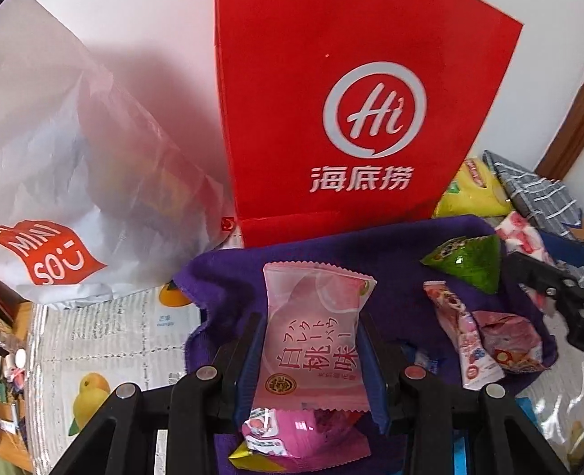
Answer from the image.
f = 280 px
Prompt: If I drew a straight line from pixel (369, 86) to the crumpled pink packet at (513, 343), how long would it be?
(A) 12.5 cm
(B) 35.3 cm
(C) 17.7 cm
(D) 25.0 cm
Response: D

Prompt: How much distance separates the camera from pixel (369, 86)?
(A) 25.5 cm
(B) 16.7 cm
(C) 11.0 cm
(D) 7.2 cm
Response: B

Prompt: Could you estimate how far pixel (148, 70) is from the camera?
(A) 83.9 cm
(B) 41.0 cm
(C) 20.0 cm
(D) 171.7 cm
Response: C

Prompt: Depth to the crumpled pink packet at (513, 343), please.
(A) 28.6 cm
(B) 17.8 cm
Response: B

Prompt: Not the pixel distance, the real one: how far is pixel (292, 59) from pixel (520, 389)?
(A) 31.9 cm
(B) 8.7 cm
(C) 16.7 cm
(D) 61.1 cm
Response: A

Prompt: Determine whether pixel (151, 86) or pixel (292, 59) is closer to the camera.
(A) pixel (151, 86)
(B) pixel (292, 59)
Response: B

Prompt: Check: pixel (78, 320) nearer than 50 cm to camera?
(A) Yes
(B) No
Response: A

